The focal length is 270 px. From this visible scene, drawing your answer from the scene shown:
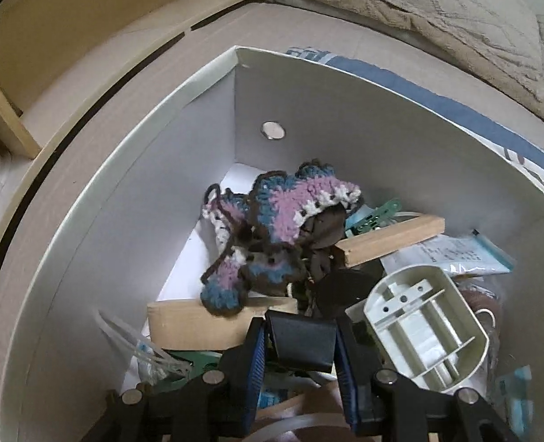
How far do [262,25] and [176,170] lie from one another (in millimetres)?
473

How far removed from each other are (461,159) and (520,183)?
2.04 inches

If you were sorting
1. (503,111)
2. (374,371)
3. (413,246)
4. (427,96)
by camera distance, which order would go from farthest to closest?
(503,111)
(427,96)
(413,246)
(374,371)

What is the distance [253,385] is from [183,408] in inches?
1.01

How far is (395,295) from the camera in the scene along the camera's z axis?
11.9cm

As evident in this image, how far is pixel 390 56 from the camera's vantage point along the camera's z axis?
0.41 meters

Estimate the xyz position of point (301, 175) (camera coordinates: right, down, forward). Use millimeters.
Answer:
(19, -30, 175)

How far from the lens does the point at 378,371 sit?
0.231 ft

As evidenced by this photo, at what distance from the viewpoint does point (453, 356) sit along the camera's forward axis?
0.09 m

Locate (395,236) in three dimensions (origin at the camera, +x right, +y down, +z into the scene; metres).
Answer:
(0.081, 0.009, 0.166)

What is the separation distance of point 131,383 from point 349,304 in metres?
0.15

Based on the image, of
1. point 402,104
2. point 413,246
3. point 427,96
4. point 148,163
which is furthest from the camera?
point 427,96

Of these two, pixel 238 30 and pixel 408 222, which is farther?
pixel 238 30

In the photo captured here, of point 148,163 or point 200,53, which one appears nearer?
point 148,163

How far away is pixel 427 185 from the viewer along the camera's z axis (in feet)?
0.57

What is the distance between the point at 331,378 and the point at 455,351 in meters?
0.06

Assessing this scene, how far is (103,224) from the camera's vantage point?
102 mm

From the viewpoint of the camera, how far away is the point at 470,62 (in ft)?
1.37

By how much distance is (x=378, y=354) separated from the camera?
8.2 centimetres

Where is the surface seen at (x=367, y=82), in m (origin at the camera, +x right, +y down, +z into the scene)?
(0.055, -0.085, 0.141)

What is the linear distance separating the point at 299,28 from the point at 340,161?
420mm

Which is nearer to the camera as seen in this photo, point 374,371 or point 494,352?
point 374,371

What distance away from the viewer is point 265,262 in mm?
127
